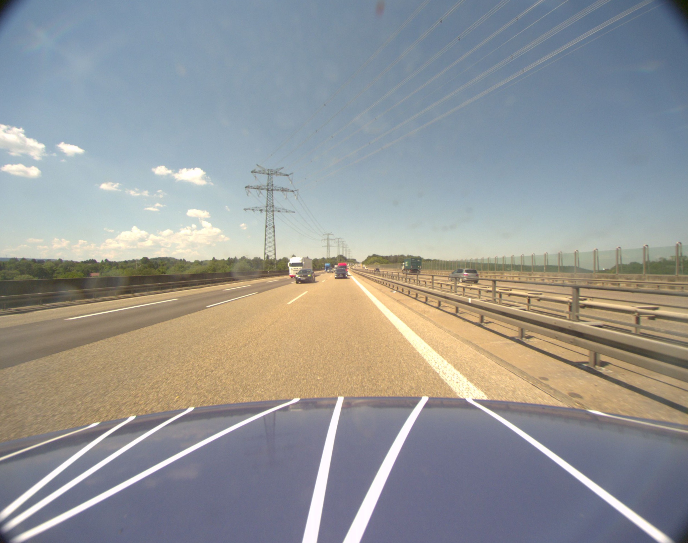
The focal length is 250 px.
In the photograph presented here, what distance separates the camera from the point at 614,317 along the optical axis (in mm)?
4961

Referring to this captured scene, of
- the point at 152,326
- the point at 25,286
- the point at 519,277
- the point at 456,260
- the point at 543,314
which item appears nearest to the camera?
the point at 152,326

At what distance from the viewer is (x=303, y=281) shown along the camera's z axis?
1064 inches

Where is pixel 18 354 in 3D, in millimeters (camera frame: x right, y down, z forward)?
(-7349, 1864, 5520)

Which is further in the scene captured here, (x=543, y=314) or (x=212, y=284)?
(x=212, y=284)

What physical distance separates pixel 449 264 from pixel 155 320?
5929cm

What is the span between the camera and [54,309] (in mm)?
11959

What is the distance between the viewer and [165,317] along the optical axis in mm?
9519

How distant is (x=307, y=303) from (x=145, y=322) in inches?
244

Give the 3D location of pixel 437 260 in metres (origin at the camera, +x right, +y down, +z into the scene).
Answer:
(24.92, -2.79, 67.07)

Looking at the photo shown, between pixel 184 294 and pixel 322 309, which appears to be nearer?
pixel 322 309

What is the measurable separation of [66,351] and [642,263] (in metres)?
34.8

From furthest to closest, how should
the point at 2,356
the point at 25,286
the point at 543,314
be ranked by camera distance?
the point at 25,286
the point at 543,314
the point at 2,356

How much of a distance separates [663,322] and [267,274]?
4806 cm

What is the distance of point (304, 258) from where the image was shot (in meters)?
46.8

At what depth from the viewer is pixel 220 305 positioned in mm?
12404

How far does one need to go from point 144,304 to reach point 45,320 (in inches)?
161

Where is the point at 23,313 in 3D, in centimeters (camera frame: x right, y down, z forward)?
(-1422, 186, 1085)

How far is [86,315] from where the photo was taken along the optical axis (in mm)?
10453

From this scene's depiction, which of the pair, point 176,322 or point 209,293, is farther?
point 209,293

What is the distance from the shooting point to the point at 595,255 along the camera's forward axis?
25.0m

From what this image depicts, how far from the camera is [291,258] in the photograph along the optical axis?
4514 cm

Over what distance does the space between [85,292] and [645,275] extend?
4008 cm
